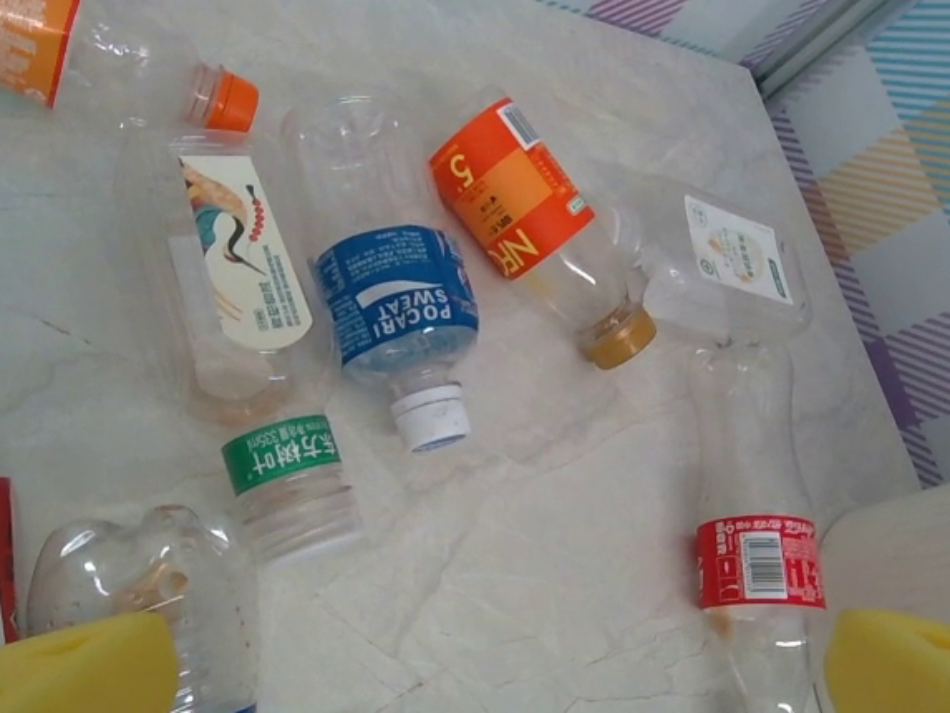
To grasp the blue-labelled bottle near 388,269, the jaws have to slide left.
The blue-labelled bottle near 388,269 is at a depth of 261 millimeters.
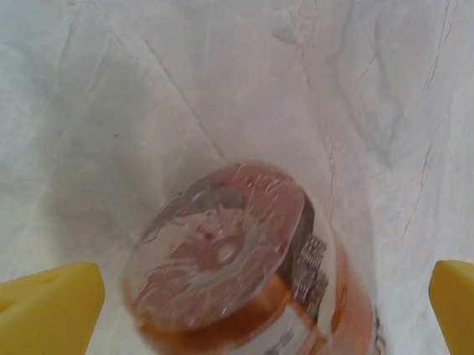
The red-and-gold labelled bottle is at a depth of 74 millimeters.
